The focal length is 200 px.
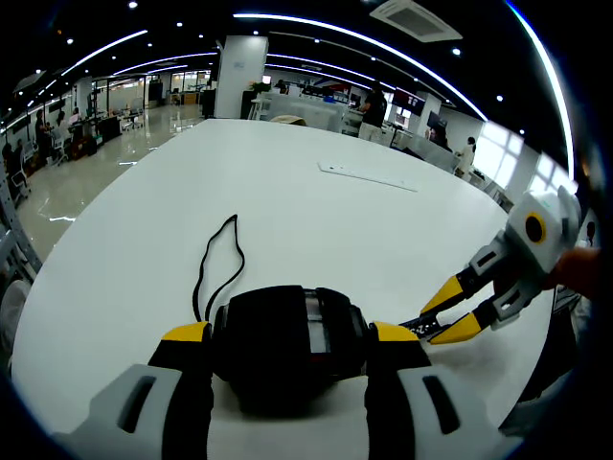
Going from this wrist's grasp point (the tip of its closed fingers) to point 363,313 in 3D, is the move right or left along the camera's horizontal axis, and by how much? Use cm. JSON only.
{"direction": "right", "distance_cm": 6.0}

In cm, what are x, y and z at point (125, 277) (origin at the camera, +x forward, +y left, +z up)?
(14.8, 17.4, -4.4)

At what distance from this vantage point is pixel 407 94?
2.661 metres

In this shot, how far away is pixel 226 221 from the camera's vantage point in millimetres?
237

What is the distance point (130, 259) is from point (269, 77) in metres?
6.835

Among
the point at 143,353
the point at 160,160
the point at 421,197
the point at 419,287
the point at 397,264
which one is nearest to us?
the point at 143,353

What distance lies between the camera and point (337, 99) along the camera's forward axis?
16.490ft

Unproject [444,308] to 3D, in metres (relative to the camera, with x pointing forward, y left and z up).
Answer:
(0.147, -0.140, -0.071)

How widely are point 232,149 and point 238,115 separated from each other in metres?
5.005

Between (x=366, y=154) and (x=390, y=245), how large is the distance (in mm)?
533

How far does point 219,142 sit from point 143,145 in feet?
11.066

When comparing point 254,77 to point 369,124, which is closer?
point 369,124

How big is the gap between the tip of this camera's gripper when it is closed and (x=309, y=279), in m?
0.088

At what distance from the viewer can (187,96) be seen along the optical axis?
426.1 centimetres

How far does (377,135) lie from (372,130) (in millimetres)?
120

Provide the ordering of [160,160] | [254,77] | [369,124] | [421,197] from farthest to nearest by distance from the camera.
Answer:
[254,77] > [369,124] > [421,197] > [160,160]

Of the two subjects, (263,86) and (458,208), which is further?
(263,86)

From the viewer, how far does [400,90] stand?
2652mm

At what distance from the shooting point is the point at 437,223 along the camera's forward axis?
376 mm

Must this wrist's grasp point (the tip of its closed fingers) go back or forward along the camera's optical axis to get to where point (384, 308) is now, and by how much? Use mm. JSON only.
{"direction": "forward", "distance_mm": 72}

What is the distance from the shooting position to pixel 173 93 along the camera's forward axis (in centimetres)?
409.3

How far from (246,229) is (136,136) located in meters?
4.671

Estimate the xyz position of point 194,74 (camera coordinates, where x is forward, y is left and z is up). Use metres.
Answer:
(3.919, 2.965, 4.591)

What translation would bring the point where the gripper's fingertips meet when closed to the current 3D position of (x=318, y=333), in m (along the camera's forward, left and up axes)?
(-0.039, -0.005, 0.018)

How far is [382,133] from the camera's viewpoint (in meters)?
2.865

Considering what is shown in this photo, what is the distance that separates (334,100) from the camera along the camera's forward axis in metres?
4.756

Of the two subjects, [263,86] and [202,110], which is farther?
[202,110]
